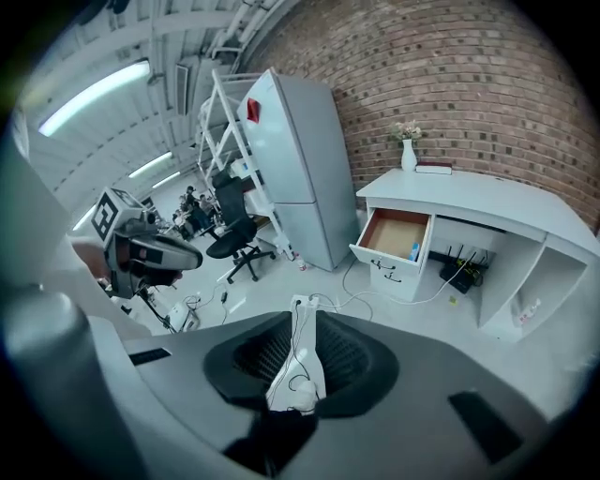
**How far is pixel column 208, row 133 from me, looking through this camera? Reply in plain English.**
The distance between the lens and pixel column 208, row 133 is 152 cm.

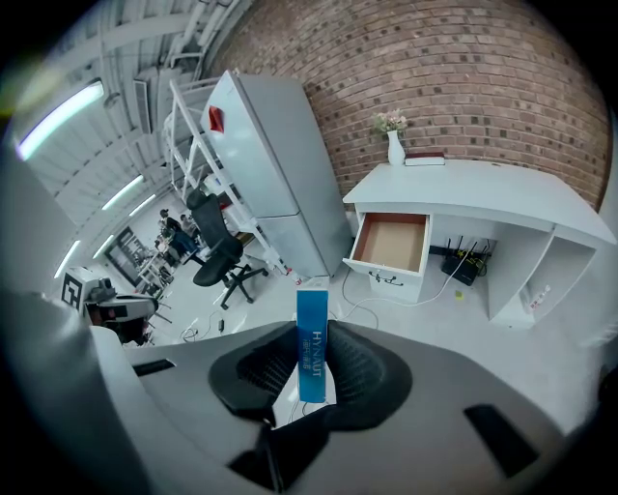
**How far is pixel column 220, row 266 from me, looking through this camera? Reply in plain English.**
The distance between the lens and pixel column 220, row 266 is 128 cm.

